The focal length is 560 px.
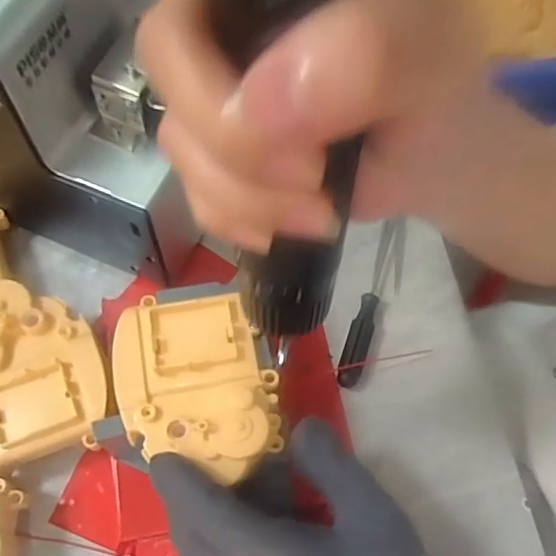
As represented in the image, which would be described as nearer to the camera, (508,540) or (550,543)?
(508,540)

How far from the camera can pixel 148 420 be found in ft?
0.84

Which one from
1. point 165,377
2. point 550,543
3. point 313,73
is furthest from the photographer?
point 550,543

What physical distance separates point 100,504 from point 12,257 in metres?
0.17

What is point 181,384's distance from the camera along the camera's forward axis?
0.26m

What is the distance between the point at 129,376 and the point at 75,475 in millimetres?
82

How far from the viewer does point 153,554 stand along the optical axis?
0.28 m

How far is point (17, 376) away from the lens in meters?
0.29

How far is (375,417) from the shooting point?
1.015 ft

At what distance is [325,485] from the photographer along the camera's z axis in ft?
0.77

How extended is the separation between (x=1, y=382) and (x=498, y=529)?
10.79 inches

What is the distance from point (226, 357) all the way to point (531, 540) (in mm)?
193

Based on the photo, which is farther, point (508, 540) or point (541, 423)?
point (541, 423)

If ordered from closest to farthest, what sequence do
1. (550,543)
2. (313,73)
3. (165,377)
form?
(313,73) < (165,377) < (550,543)

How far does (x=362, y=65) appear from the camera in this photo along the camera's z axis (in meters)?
0.11

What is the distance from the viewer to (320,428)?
25.4 centimetres

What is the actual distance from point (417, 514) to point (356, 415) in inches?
2.50

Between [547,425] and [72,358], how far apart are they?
0.924 ft

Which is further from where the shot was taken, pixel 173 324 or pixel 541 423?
pixel 541 423

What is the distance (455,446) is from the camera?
30.4 cm

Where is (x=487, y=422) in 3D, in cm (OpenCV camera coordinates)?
(12.3, 8.6, 31.4)

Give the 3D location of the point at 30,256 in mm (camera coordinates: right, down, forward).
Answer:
(-155, -11, 364)

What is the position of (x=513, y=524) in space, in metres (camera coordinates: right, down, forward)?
(0.128, 0.135, 0.283)
